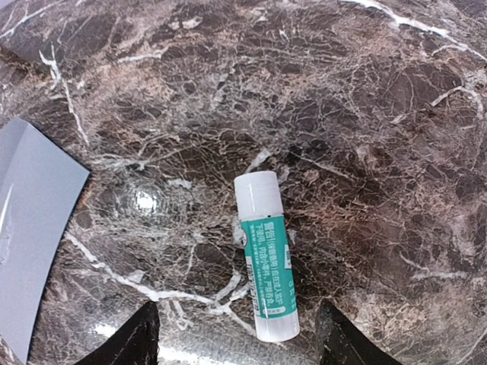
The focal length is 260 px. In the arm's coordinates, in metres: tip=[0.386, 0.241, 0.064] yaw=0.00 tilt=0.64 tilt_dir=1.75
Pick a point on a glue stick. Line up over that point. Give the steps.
Glue stick: pixel (259, 204)
Spot straight below the gripper: (249, 288)
Offset right in the picture ≈ 0.008 m
Offset up in the picture ≈ 0.047 m
Picture right, in the arm's axes = (cos(yaw), sin(yaw)) = (cos(0.00), sin(0.00)) = (1.000, 0.000)
Picture up, in the arm's axes = (-sin(yaw), cos(yaw)) = (0.000, 1.000)
Move = offset right × picture right + offset up × picture up = 0.008 × (1.000, 0.000) + 0.047 × (0.000, 1.000) = (0.008, 0.047) m
Target = tip + move = (0.386, 0.241) + (0.008, 0.047) = (0.394, 0.288) m
Length of the move = √(0.008² + 0.047²) = 0.048 m
Lined up before moving (within 0.02 m)? 0.048 ≥ 0.02, so no
